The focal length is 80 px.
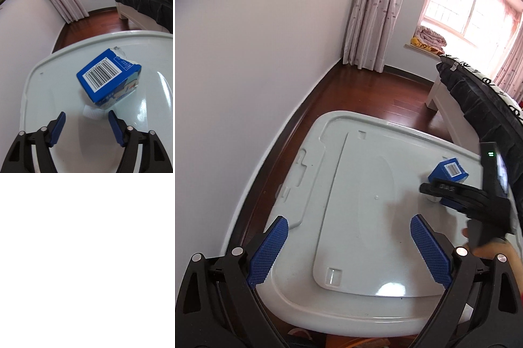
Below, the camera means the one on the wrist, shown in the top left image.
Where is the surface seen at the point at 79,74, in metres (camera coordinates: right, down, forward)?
(-0.008, -0.016, 0.102)

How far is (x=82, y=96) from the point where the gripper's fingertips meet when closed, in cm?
3.7

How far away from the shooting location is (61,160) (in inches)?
4.24

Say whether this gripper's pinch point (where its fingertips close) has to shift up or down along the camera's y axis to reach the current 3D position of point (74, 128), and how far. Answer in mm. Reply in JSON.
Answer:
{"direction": "down", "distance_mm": 28}

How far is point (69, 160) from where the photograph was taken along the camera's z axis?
104 millimetres

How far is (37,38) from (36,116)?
0.78 meters

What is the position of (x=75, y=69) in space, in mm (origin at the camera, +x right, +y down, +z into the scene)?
(-25, -40, 182)

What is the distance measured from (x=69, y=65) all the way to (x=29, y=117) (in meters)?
0.19

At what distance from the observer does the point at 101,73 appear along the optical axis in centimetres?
9.1

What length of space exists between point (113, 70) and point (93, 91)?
3.4 centimetres

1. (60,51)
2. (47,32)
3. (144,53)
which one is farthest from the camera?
(47,32)

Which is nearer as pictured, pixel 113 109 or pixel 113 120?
pixel 113 120

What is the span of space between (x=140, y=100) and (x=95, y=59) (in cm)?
9.3

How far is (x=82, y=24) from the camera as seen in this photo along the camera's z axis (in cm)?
110.5

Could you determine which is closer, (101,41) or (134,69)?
(134,69)

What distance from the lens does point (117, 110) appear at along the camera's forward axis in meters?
0.12

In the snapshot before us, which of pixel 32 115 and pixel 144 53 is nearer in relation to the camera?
pixel 144 53

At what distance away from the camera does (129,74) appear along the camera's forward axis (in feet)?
0.26

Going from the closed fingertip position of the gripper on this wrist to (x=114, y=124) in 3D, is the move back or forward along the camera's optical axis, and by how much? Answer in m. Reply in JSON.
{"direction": "back", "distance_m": 0.044}

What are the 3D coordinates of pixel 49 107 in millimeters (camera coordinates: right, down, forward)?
(-84, 46, 168)

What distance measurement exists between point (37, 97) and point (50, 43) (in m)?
0.83

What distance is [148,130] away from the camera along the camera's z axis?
0.273 ft

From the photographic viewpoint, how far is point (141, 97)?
0.11 meters

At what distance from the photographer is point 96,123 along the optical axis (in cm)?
12.0

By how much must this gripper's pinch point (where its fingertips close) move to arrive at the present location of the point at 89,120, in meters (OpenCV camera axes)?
(0.003, 0.010, 0.000)

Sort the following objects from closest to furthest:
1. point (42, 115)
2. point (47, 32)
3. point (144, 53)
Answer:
point (144, 53) → point (42, 115) → point (47, 32)

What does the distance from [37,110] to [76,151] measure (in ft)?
0.47
